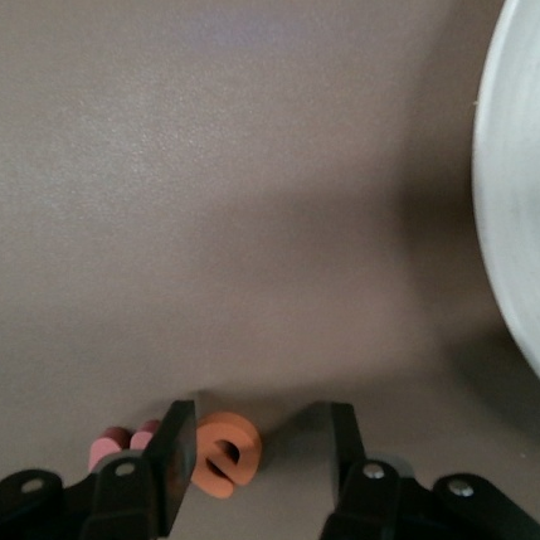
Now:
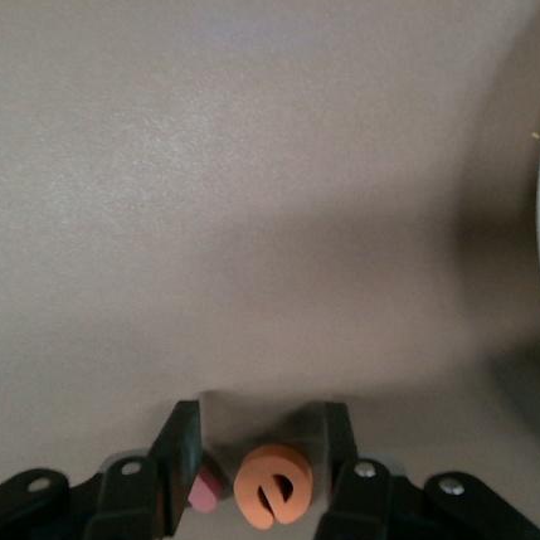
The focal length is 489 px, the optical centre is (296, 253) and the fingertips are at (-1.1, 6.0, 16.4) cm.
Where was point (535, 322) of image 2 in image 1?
[483, 304]
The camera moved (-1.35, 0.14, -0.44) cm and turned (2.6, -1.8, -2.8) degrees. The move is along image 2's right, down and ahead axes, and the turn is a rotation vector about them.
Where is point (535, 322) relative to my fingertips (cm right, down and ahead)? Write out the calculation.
Match in image 1: (483, 304)
Lens distortion: small
Corrected for the turn = (483, 304) rotated by (-2.6, 1.8, 2.8) degrees = (499, 337)
Disparity in x = 499 - 535 = -36 px
Pixels from centre = 499 - 296 = 203 px
Depth = (focal length * move right - pixels from centre * move ahead) / disparity = (489 * (-1.35) - 203 * (-0.44)) / (-36) = (-660.15 - (-89.32)) / (-36) = -570.83 / (-36) = 15.9 cm
Right of the camera = (x - centre x) * depth / focal length = (535 - 296) * 15.9 / 489 = 7.8 cm
Down from the camera = (y - centre y) * depth / focal length = (322 - 253) * 15.9 / 489 = 2.2 cm
Offset = (right, down, depth) - fingertips = (7.8, 2.2, 15.9) - (-1.1, 6.0, 16.4) = (8.9, -3.8, -0.5) cm
Between the fingers? no
